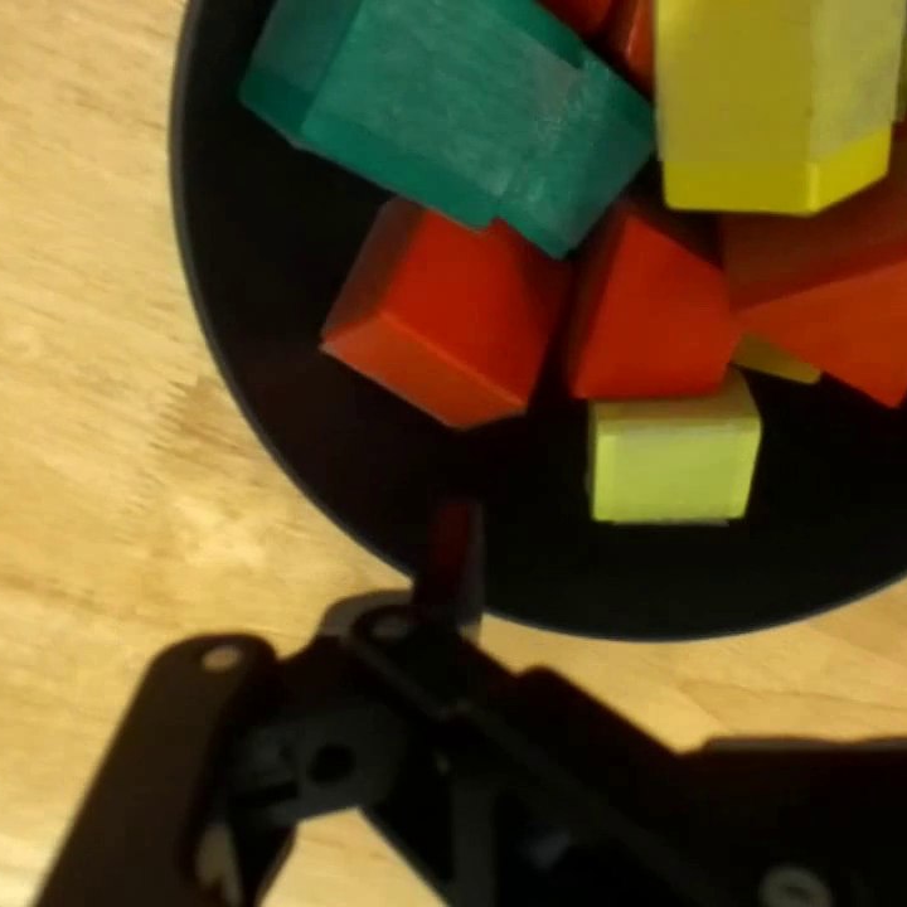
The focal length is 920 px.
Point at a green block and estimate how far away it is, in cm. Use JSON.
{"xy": [455, 106], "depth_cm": 16.0}
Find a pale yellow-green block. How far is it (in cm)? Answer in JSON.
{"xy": [675, 467], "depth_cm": 19.3}
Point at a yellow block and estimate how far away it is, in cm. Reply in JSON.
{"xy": [738, 88], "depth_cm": 14.5}
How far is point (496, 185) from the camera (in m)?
0.173
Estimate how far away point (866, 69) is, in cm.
14.6
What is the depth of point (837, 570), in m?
0.198
